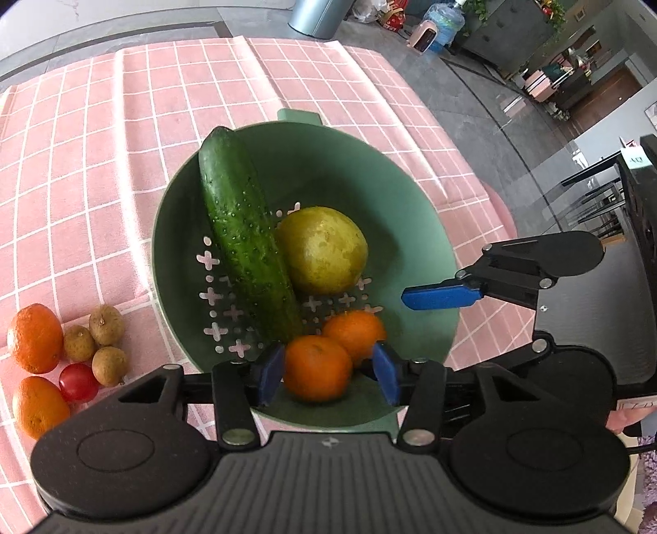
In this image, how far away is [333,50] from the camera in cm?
38.6

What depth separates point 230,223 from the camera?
0.484ft

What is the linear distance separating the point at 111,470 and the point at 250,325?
0.163 m

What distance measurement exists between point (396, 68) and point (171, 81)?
1.477 metres

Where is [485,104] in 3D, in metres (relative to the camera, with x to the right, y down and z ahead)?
(1.091, -1.215, 1.714)

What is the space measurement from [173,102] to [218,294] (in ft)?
0.680

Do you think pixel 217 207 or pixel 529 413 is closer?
pixel 529 413

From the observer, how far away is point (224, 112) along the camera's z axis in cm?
26.2

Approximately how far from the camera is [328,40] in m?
1.178

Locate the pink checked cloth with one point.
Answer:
(102, 143)

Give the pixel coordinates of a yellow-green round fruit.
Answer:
[323, 250]

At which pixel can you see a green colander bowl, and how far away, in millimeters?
(410, 197), 221 millimeters

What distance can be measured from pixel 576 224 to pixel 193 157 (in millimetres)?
2693

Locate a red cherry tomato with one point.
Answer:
(78, 382)

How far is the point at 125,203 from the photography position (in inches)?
7.63

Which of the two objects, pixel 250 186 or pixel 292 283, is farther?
pixel 292 283

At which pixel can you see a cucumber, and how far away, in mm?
(243, 243), 151 mm

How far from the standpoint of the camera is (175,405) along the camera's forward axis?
7.1cm

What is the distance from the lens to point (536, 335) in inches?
4.48

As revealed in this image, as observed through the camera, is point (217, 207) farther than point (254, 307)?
No

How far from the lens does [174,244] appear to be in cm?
14.2

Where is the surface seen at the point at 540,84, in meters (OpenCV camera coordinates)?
(2.556, -2.352, 2.506)
